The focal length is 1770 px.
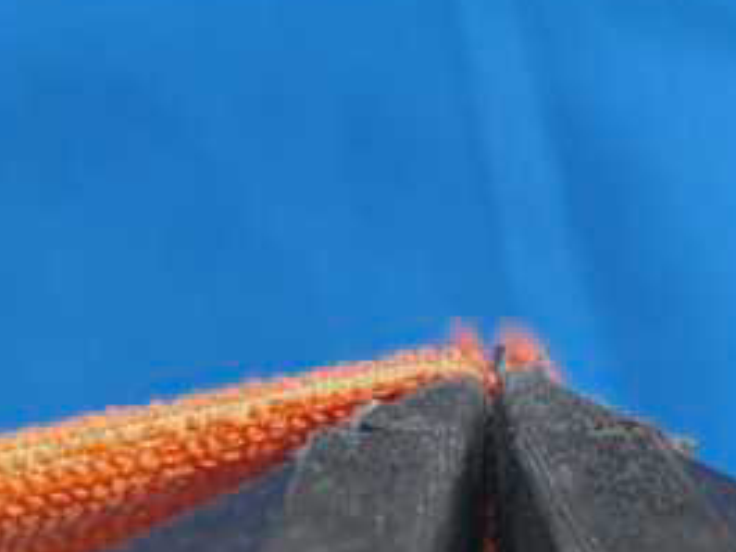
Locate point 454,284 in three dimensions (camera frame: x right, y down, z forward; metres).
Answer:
(0.013, 0.001, 0.272)

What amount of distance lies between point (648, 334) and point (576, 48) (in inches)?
2.05

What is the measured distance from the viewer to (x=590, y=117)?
282mm

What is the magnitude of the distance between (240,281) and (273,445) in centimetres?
12.8

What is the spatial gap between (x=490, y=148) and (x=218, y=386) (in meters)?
0.058

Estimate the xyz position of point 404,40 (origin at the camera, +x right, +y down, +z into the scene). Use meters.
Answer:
(0.006, -0.039, 0.292)

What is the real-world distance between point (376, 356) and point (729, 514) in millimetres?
158

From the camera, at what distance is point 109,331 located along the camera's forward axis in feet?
0.906

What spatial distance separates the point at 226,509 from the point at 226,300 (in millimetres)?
160

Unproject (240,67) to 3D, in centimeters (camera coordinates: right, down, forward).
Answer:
(-2.1, -3.4, 29.4)

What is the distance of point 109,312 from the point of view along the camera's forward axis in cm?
27.8

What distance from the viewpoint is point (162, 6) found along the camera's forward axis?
301 mm

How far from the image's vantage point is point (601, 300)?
0.268m

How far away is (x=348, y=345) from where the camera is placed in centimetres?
27.0

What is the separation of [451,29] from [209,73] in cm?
4.0

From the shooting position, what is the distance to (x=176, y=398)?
27.0cm

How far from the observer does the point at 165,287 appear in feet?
0.913

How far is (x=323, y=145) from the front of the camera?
286mm
